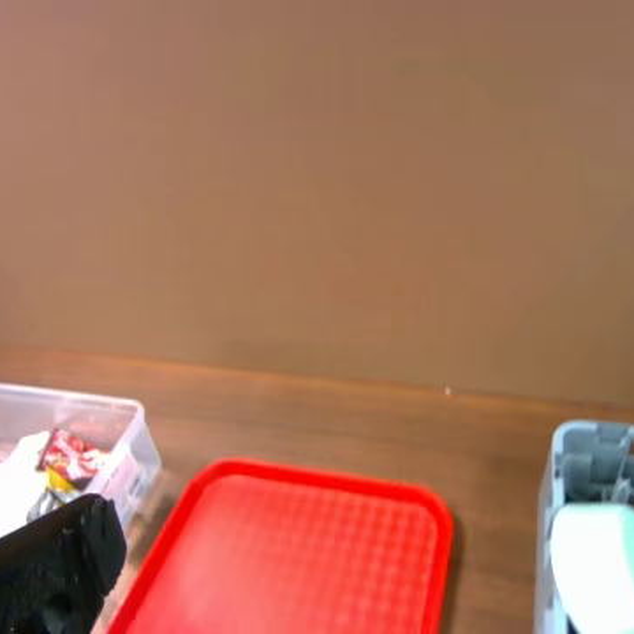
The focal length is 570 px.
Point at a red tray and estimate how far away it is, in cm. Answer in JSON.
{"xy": [298, 548], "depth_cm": 58.0}
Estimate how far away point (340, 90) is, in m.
0.52
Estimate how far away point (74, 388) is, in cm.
80.1
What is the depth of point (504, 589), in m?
0.53
